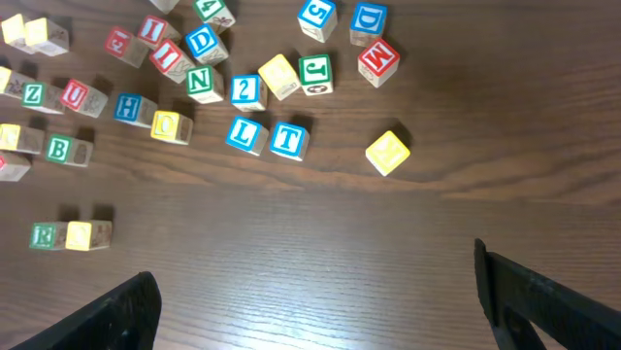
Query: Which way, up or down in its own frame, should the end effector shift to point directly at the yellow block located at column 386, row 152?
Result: down
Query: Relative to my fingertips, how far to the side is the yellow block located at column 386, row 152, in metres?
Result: 0.072 m to the right
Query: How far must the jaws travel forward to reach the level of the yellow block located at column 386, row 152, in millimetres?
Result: approx. 203 mm
